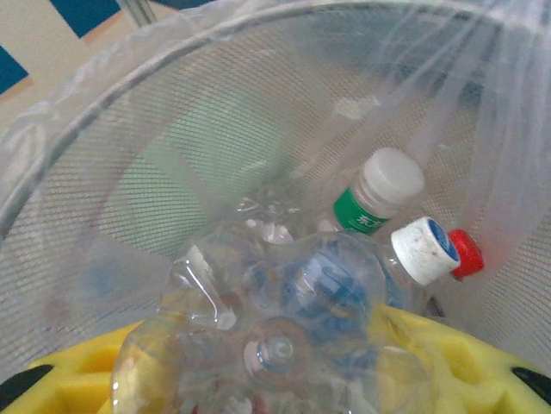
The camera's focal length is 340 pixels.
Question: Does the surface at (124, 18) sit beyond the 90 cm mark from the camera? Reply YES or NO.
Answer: NO

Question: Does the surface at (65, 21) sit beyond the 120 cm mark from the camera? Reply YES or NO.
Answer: NO

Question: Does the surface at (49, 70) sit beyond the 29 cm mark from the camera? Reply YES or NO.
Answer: YES

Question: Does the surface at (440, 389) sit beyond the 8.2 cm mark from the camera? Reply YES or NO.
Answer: NO

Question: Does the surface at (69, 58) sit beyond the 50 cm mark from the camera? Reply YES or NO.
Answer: YES

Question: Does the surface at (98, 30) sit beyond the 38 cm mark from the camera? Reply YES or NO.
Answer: YES

